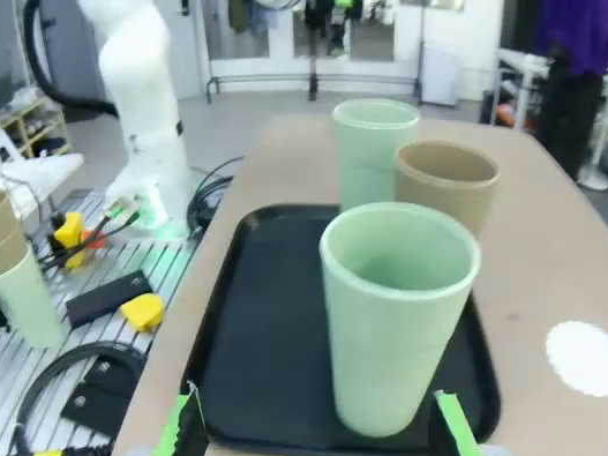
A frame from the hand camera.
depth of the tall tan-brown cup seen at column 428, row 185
286 mm
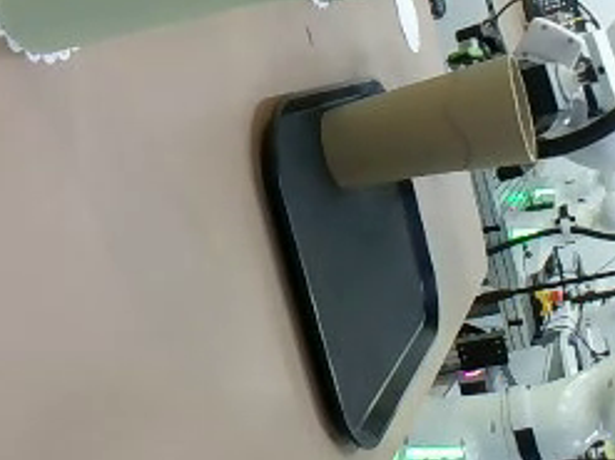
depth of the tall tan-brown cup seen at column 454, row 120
647 mm
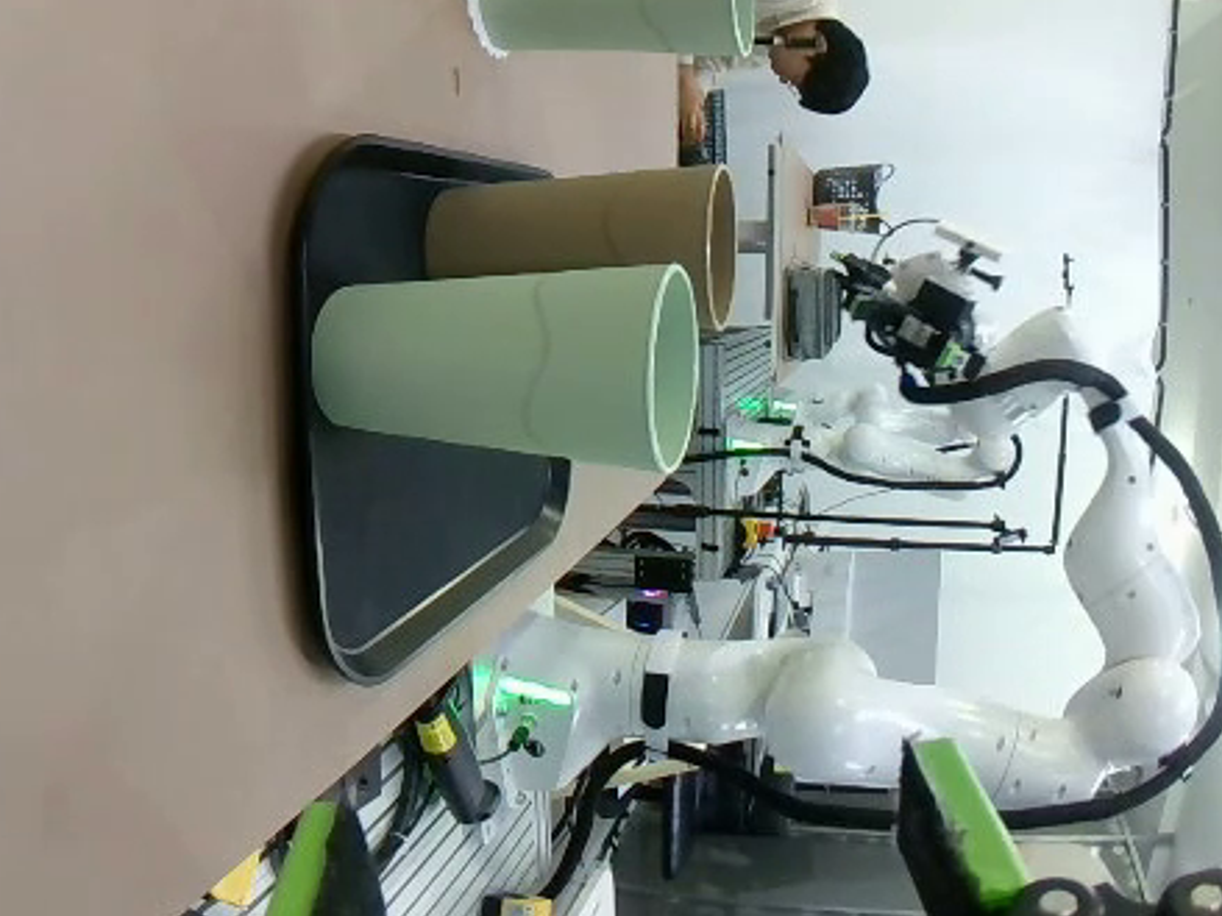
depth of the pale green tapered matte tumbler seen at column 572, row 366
370 mm
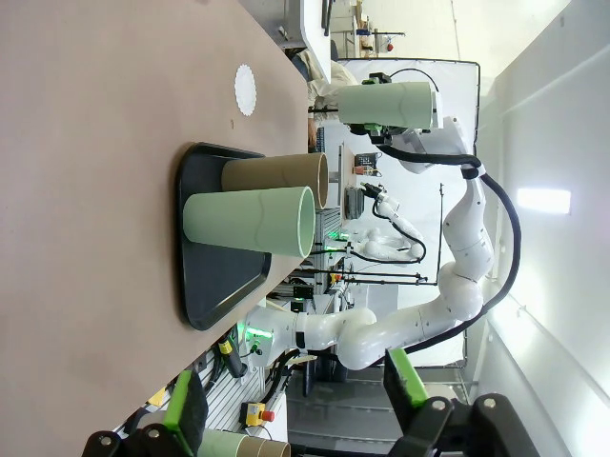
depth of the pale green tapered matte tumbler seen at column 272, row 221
370 mm
